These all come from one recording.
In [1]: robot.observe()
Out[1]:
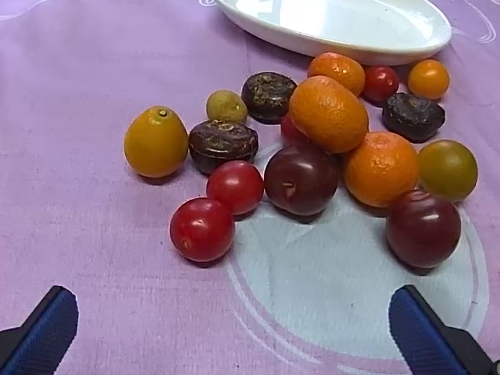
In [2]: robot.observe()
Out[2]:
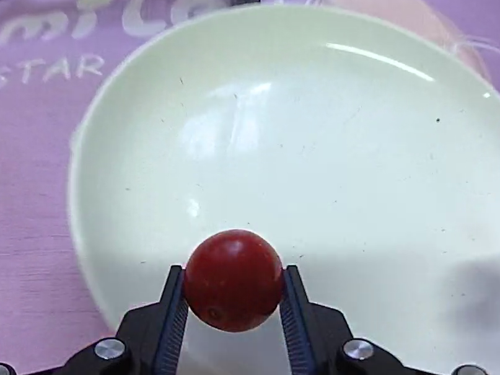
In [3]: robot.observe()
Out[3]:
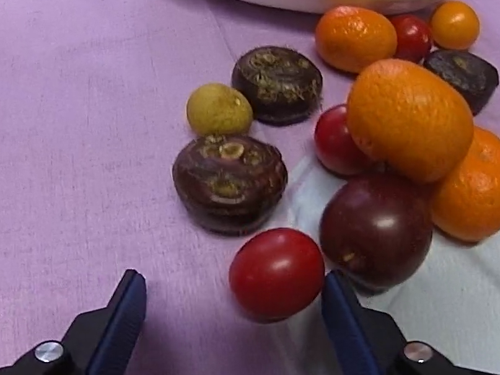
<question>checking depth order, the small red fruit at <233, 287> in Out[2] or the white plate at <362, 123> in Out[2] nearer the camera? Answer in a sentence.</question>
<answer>The small red fruit is closest.</answer>
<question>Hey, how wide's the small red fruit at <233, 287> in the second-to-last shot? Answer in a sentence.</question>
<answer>My estimate is 3.1 cm.</answer>
